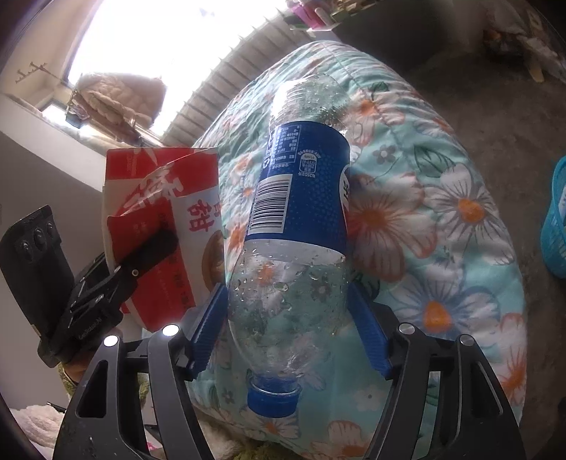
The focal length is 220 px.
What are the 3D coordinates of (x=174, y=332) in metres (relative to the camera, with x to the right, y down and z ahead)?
(-0.044, 0.040, 0.074)

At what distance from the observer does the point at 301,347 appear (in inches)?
3.68

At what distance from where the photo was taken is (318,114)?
0.135 meters

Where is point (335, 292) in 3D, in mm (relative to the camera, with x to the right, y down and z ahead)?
(26, 30, 103)

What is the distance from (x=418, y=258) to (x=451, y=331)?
48 millimetres

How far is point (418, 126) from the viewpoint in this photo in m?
0.137

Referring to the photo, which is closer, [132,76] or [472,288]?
[472,288]

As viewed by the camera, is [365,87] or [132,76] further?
[132,76]

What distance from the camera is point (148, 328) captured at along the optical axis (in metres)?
0.178

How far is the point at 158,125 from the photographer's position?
1.765 m

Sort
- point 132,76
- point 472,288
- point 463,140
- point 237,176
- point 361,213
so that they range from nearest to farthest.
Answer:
point 472,288 → point 361,213 → point 237,176 → point 463,140 → point 132,76

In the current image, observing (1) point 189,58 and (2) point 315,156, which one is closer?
(2) point 315,156

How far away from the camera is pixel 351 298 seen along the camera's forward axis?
0.109 meters

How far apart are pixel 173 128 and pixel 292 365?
7.610 feet

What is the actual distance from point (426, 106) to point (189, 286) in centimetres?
28.4

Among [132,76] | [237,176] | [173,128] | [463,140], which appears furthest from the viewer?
[173,128]

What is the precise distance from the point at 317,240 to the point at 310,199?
0.022m

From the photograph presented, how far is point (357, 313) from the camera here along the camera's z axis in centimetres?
10.0

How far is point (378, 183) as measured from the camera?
14.3 cm

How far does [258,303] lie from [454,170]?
0.146m

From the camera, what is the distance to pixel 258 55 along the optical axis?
1678 mm

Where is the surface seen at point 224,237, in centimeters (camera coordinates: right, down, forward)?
(-6.9, 0.8, 25.9)

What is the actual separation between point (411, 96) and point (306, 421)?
29.2 cm
